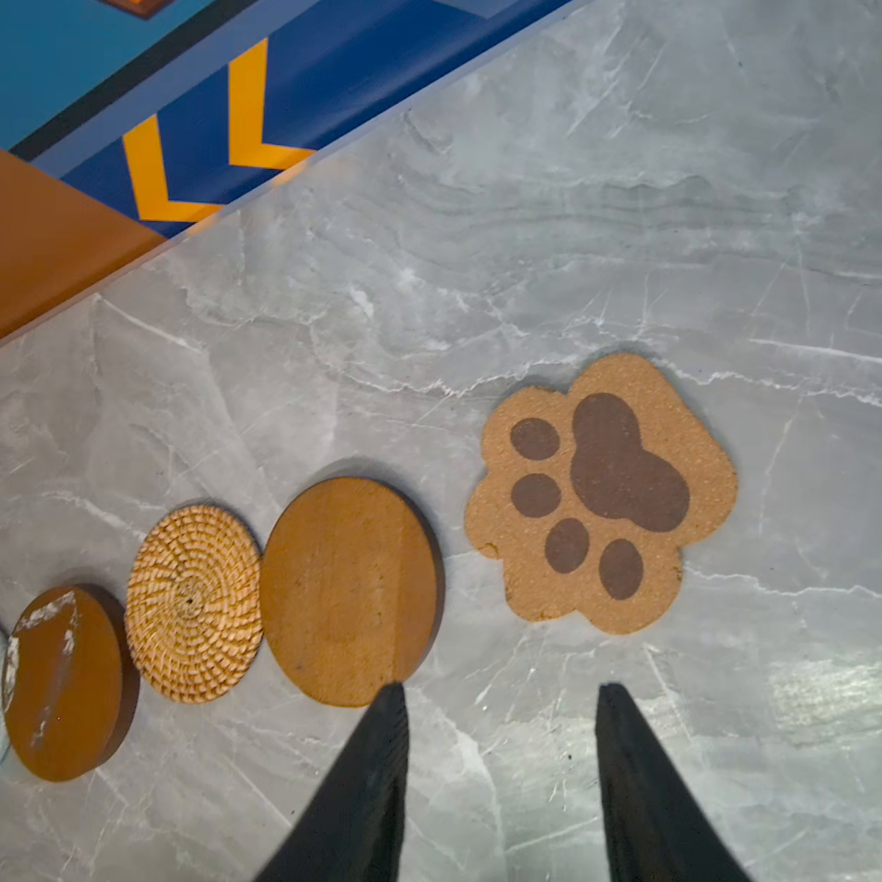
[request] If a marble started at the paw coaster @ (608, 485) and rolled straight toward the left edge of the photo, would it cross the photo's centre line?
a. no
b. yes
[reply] b
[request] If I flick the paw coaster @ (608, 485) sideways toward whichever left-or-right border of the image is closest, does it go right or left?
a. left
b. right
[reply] b
